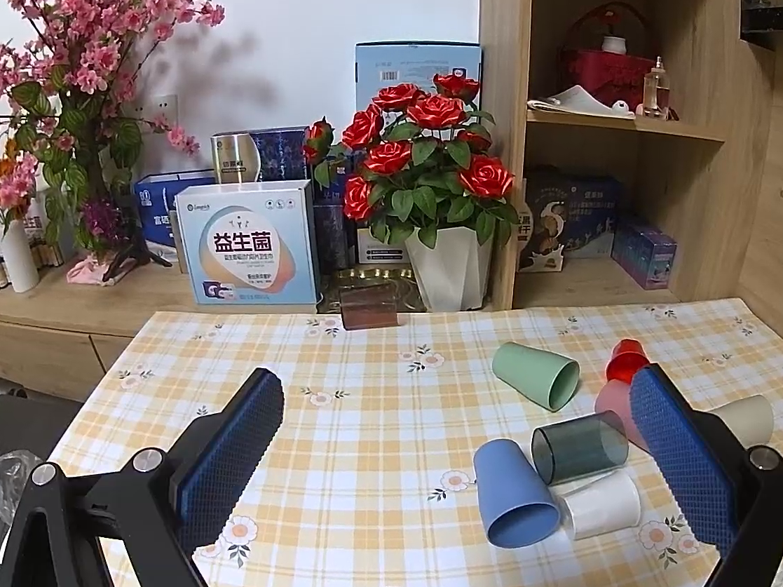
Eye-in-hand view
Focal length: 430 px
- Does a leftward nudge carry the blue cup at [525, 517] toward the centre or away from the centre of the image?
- Toward the centre
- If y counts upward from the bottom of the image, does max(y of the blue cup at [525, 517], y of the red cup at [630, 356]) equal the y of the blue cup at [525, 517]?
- No
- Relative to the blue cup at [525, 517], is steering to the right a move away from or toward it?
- Toward
